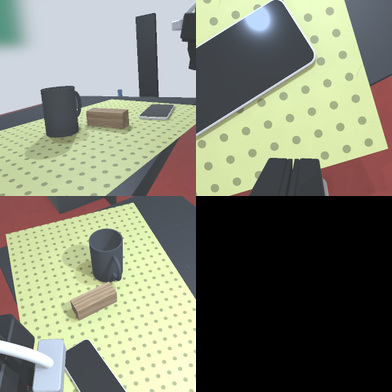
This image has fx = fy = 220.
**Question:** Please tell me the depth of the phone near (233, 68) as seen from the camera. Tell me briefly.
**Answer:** It's about 9.1 inches away.

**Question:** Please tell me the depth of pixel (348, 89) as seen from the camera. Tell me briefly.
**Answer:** It's about 9.0 inches away.

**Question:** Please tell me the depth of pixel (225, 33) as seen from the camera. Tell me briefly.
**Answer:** It's about 9.1 inches away.

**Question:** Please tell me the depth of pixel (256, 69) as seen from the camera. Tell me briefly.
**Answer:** It's about 9.0 inches away.

